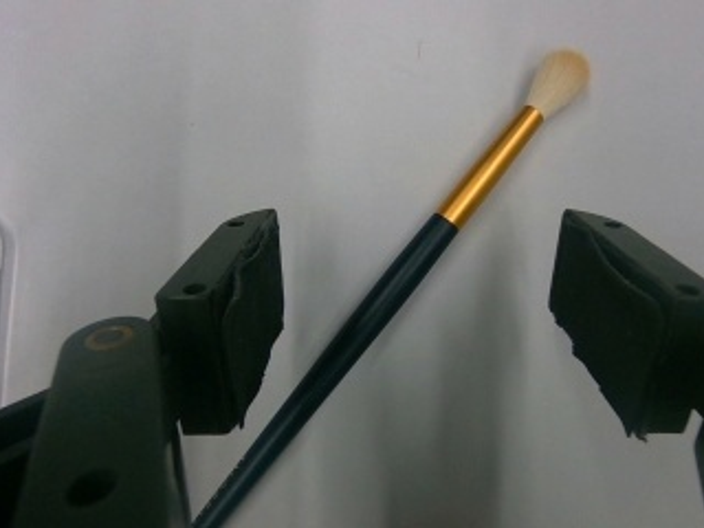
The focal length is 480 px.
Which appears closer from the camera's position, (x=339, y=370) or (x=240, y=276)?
(x=240, y=276)

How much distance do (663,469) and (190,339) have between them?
0.120 m

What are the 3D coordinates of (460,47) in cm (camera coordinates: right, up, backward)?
(2.9, 5.7, -12.2)

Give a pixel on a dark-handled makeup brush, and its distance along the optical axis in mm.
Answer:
[405,273], 115 mm

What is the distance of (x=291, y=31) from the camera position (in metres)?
0.123

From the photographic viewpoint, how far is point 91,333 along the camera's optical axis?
75 mm

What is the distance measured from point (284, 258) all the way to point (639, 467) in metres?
0.105

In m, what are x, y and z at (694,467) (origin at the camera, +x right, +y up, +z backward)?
(0.088, -0.053, -0.116)

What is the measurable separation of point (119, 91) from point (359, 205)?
0.217ft

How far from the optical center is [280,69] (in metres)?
0.123

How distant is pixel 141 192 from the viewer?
122 millimetres

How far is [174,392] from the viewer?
7.4cm

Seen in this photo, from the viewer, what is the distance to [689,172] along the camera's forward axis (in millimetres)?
120

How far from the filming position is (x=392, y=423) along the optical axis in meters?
0.118

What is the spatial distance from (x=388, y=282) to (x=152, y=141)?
68mm

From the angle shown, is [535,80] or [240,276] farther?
[535,80]

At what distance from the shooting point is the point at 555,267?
0.099 meters
